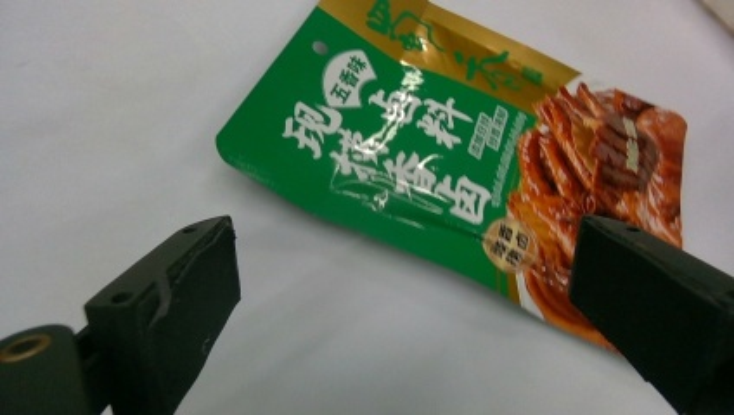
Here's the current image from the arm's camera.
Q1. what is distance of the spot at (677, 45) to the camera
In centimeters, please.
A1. 26.8 cm.

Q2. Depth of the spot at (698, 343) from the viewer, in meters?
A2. 0.063 m.

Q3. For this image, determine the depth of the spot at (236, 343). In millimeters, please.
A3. 143 mm.

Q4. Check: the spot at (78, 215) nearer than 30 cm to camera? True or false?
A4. True.

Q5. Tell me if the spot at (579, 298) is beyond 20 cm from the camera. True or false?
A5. False.

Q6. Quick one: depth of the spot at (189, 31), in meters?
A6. 0.193 m.

